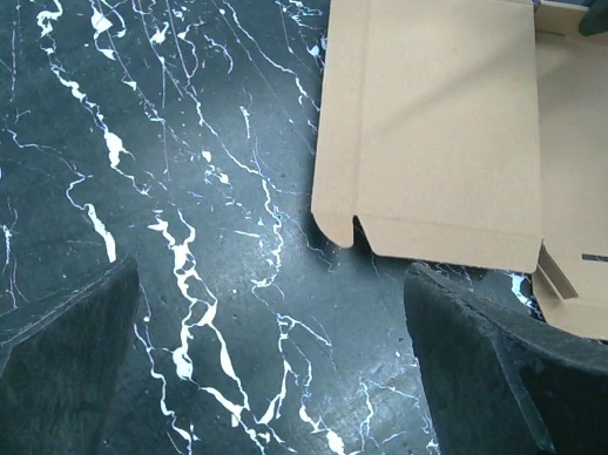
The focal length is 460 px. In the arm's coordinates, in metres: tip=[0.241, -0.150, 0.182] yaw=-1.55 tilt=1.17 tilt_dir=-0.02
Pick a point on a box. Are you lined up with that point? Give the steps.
Box: at (436, 108)
Spot straight below the gripper: (249, 316)
Offset right in the picture ≈ 0.130 m
Offset up in the picture ≈ 0.146 m
Picture right, in the arm's axes = (cos(yaw), sin(yaw)) = (cos(-1.55), sin(-1.55)) = (0.021, -1.000)
Picture up, in the arm's axes = (-sin(yaw), cos(yaw)) = (1.000, 0.021)
Move = offset right * picture right + offset up * picture up = 0.130 * (0.021, -1.000) + 0.146 * (1.000, 0.021) = (0.149, -0.127) m
Target = tip + move = (0.241, -0.150) + (0.149, -0.127) = (0.390, -0.277) m
Distance to move = sqrt(0.149^2 + (-0.127)^2) = 0.196 m
Lined up (within 0.02 m)? 0.196 >= 0.02, so no
